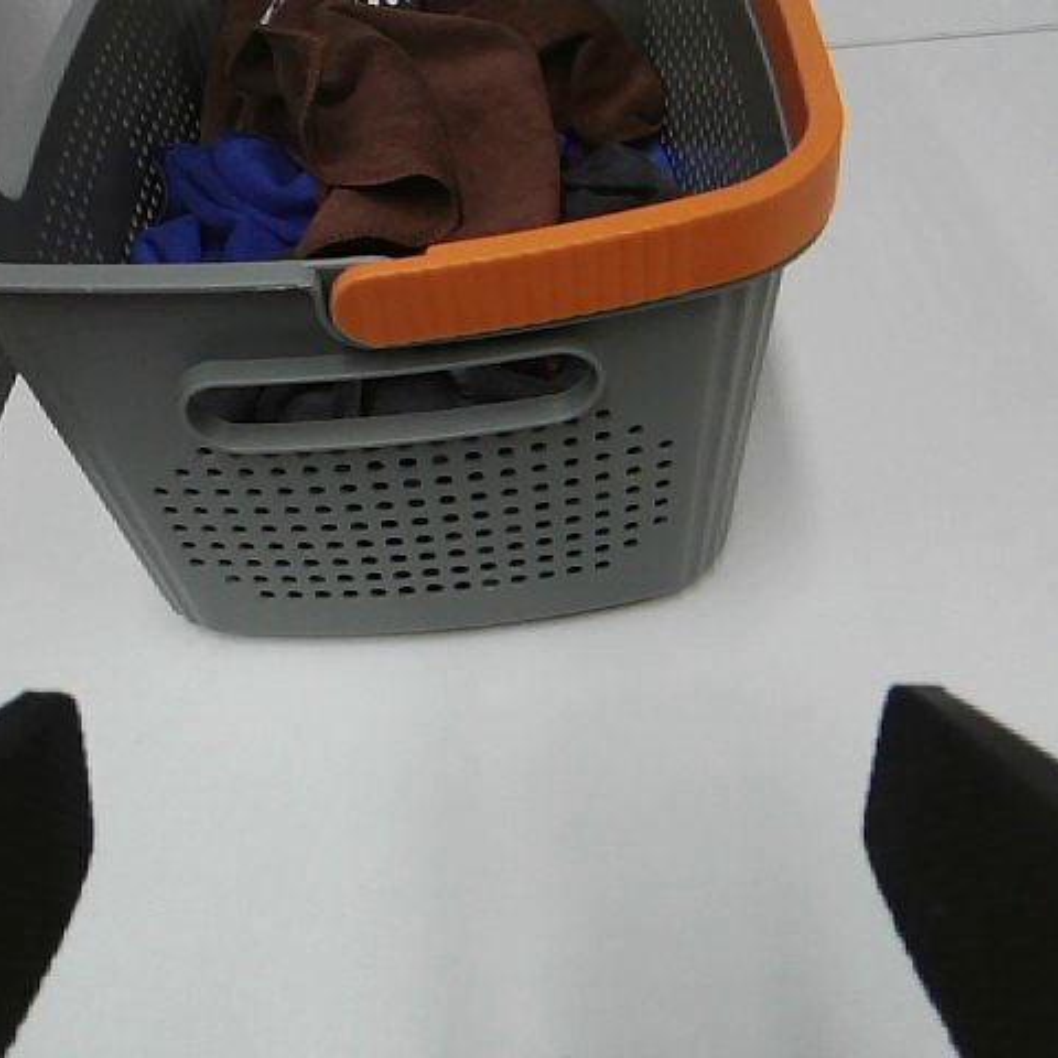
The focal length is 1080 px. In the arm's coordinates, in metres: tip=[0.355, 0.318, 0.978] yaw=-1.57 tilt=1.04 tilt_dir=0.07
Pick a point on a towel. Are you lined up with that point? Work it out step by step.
Towel: pixel (417, 100)
Where the gripper would land if it went straight down: below the picture
Gap right in the picture ≈ -0.038 m
Gap up in the picture ≈ 0.354 m
Picture right, in the arm's axes = (cos(yaw), sin(yaw)) = (cos(-1.57), sin(-1.57)) = (0.001, -1.000)
Picture up, in the arm's axes = (-sin(yaw), cos(yaw)) = (1.000, 0.001)
Move = gap right · picture right + gap up · picture up = -0.038 · (0.001, -1.000) + 0.354 · (1.000, 0.001) = (0.354, 0.038) m
Goal = tip + move = (0.355, 0.318) + (0.354, 0.038) = (0.709, 0.356) m
Length of the move = √(0.354² + 0.038²) = 0.356 m
Lined up (within 0.02 m)? 0.356 ≥ 0.02, so no
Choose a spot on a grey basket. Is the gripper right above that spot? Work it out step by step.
Grey basket: pixel (439, 497)
Where the gripper would land if it went straight down: below the picture
Gap right in the picture ≈ -0.027 m
Gap up in the picture ≈ 0.165 m
Picture right, in the arm's axes = (cos(yaw), sin(yaw)) = (cos(-1.57), sin(-1.57)) = (0.001, -1.000)
Picture up, in the arm's axes = (-sin(yaw), cos(yaw)) = (1.000, 0.001)
Move = gap right · picture right + gap up · picture up = -0.027 · (0.001, -1.000) + 0.165 · (1.000, 0.001) = (0.165, 0.027) m
Goal = tip + move = (0.355, 0.318) + (0.165, 0.027) = (0.520, 0.345) m
Length of the move = √(0.165² + 0.027²) = 0.167 m
Lined up (within 0.02 m)? 0.167 ≥ 0.02, so no
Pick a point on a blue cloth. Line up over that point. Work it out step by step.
Blue cloth: pixel (230, 203)
Where the gripper would land if it went straight down: below the picture
Gap right in the picture ≈ -0.125 m
Gap up in the picture ≈ 0.342 m
Picture right, in the arm's axes = (cos(yaw), sin(yaw)) = (cos(-1.57), sin(-1.57)) = (0.001, -1.000)
Picture up, in the arm's axes = (-sin(yaw), cos(yaw)) = (1.000, 0.001)
Move = gap right · picture right + gap up · picture up = -0.125 · (0.001, -1.000) + 0.342 · (1.000, 0.001) = (0.342, 0.125) m
Goal = tip + move = (0.355, 0.318) + (0.342, 0.125) = (0.697, 0.443) m
Length of the move = √(0.342² + 0.125²) = 0.364 m
Lined up before moving (within 0.02 m)? 0.364 ≥ 0.02, so no
